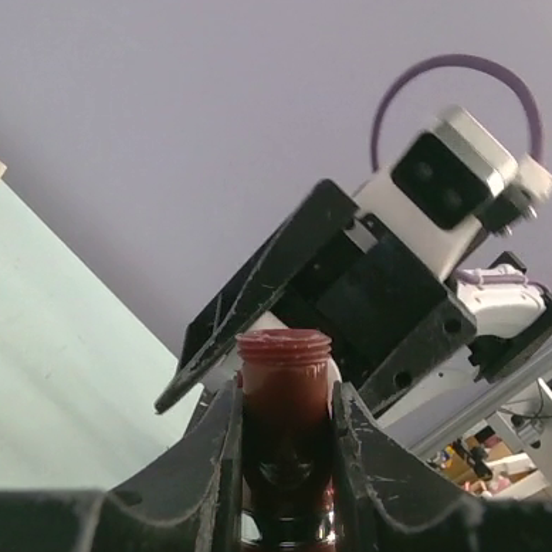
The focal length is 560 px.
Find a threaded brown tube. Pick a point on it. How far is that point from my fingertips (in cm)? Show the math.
Where the fingertips would meet: at (291, 391), depth ≈ 14.9 cm
Threaded brown tube: at (285, 363), depth ≈ 11.7 cm
Forward = object depth - fingertip depth = 11.7 - 14.9 = -3.2 cm
Right of the fingertips ≈ -0.1 cm
Down from the fingertips ≈ -0.9 cm
Distance = √(forward² + right² + down²) = √((-3.2)² + (-0.1)² + (-0.9)²) = 3.3 cm
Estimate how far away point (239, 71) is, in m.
0.79
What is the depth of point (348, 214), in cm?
25.4
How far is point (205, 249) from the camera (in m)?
0.86
